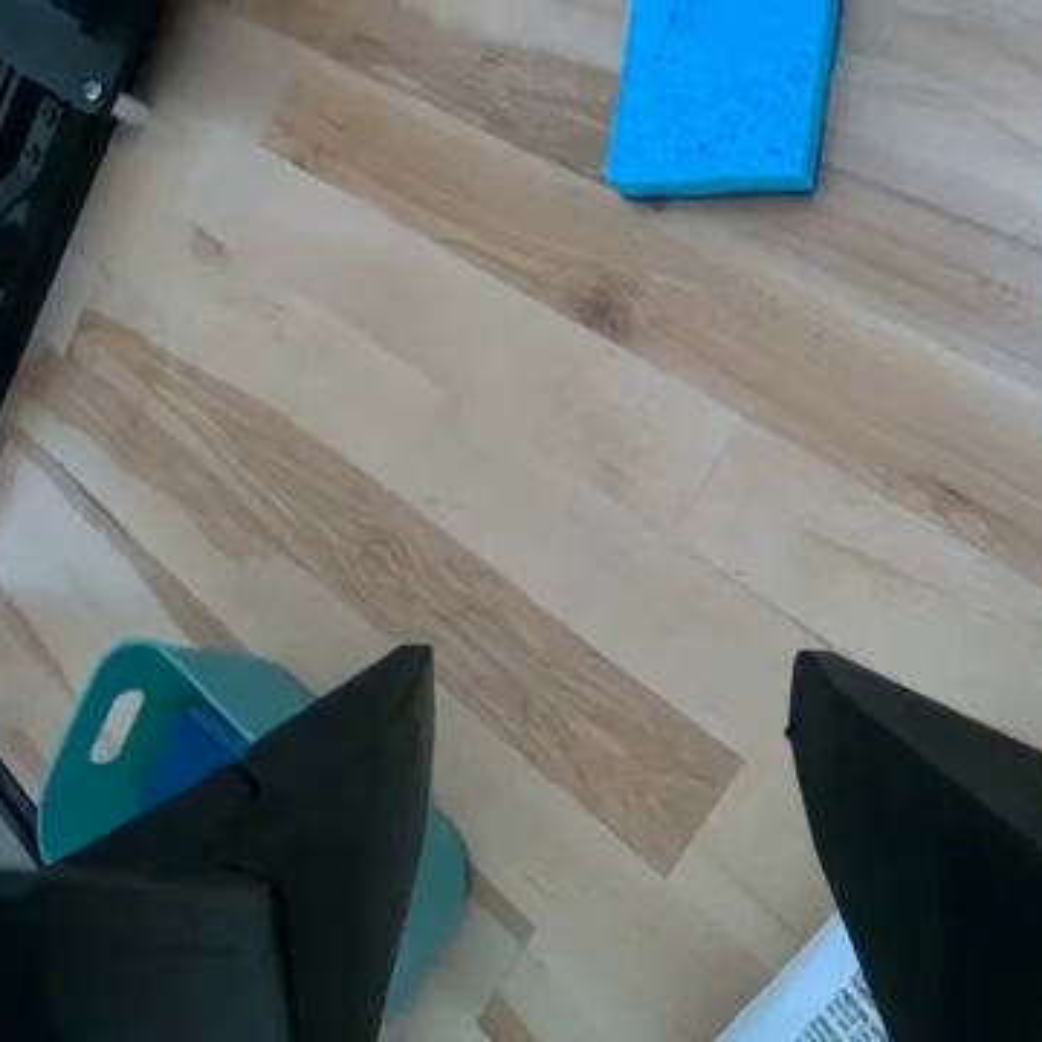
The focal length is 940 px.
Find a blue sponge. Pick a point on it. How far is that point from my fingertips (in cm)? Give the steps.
Where the fingertips would meet: pixel (618, 688), depth ≈ 10.9 cm
Blue sponge: pixel (730, 59), depth ≈ 28.1 cm
Forward = object depth − fingertip depth = 28.1 − 10.9 = 17.2 cm
Right of the fingertips ≈ 5.1 cm
Down from the fingertips ≈ -15.9 cm
Straight-line distance = √(forward² + right² + down²) = √(17.2² + 5.1² + (-15.9)²) = 24.0 cm
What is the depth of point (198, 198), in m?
0.420
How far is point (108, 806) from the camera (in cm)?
36.0
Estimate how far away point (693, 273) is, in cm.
30.1
